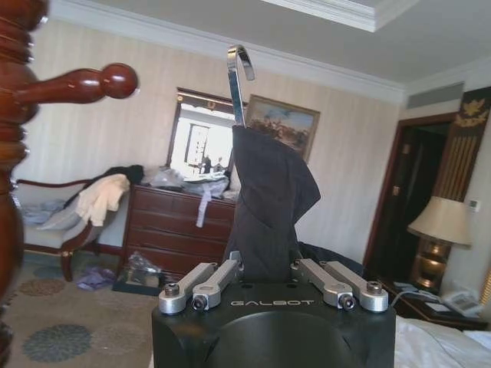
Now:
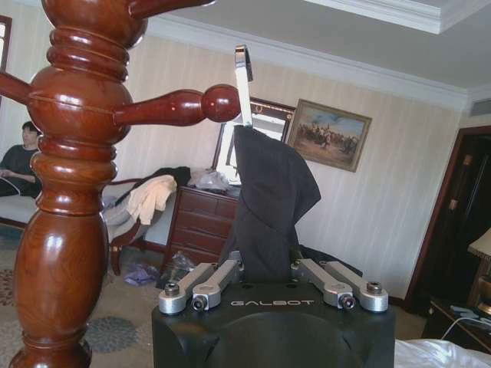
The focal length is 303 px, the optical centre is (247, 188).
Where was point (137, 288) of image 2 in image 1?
[91, 293]
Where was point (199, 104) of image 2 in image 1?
[97, 82]
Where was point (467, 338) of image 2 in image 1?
[408, 309]
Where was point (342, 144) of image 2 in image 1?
[294, 137]
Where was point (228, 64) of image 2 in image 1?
[178, 59]
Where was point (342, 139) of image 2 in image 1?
[293, 133]
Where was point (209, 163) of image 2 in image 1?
[163, 161]
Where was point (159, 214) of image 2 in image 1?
[113, 214]
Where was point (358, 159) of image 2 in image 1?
[309, 152]
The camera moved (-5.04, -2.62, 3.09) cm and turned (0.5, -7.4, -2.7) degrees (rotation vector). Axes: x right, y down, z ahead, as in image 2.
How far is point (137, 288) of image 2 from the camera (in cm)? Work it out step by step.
Same point in image 1: (91, 293)
Lens distortion: small
With the camera's turn undone = (91, 293) rotated by (-0.5, 7.4, 2.7) degrees = (133, 284)
Shift in x = 133 - 137 = -4 px, too small to triangulate
Depth ≈ 256.2 cm
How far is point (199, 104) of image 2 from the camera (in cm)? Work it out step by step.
Same point in image 1: (97, 82)
Lens distortion: small
With the camera's turn undone = (97, 82) rotated by (-0.5, 7.4, 2.7) degrees = (148, 85)
Shift in x = 148 - 199 = -51 px
Pixels from centre = 148 - 247 = -99 px
Depth = (focal length * move right - pixels from centre * move ahead) / shift = (303 * (-5.04) - (-99) * 3.09) / (-51) = (-1527.12 - (-305.91)) / (-51) = -1221.21 / (-51) = 23.9 cm
